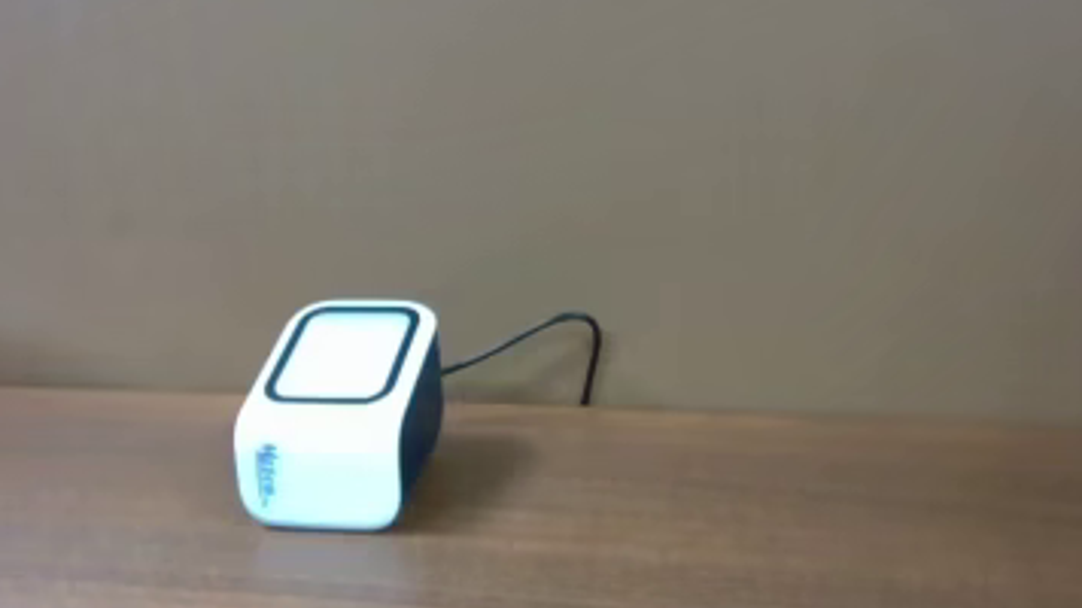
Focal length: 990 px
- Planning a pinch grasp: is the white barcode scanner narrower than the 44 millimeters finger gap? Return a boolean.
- False
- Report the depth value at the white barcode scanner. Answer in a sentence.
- The camera depth at the white barcode scanner is 492 millimeters.
